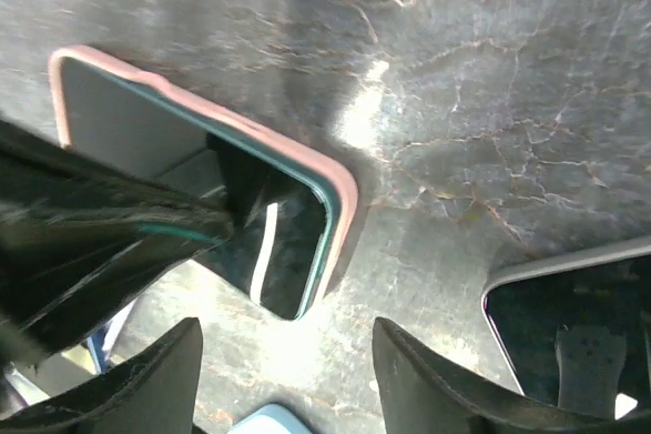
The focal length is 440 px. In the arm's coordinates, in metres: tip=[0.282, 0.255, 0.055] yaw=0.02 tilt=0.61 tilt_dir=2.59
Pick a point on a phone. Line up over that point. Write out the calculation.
Phone: pixel (290, 197)
Going straight down, the gripper lands at: (338, 273)
Offset right in the picture: about -0.014 m
Offset up in the picture: about 0.035 m
Picture right, in the arm's axes = (cos(yaw), sin(yaw)) = (cos(0.02), sin(0.02)) = (1.000, 0.020)
Picture up, in the arm's axes = (-sin(yaw), cos(yaw)) = (-0.020, 1.000)
Move = offset right * picture right + offset up * picture up = -0.014 * (1.000, 0.020) + 0.035 * (-0.020, 1.000) = (-0.015, 0.035) m
Goal = tip + move = (0.282, 0.255) + (-0.015, 0.035) = (0.267, 0.290) m
Distance to move = sqrt((-0.015)^2 + 0.035^2) = 0.038 m
Already lined up (within 0.02 m)? 0.038 >= 0.02, so no
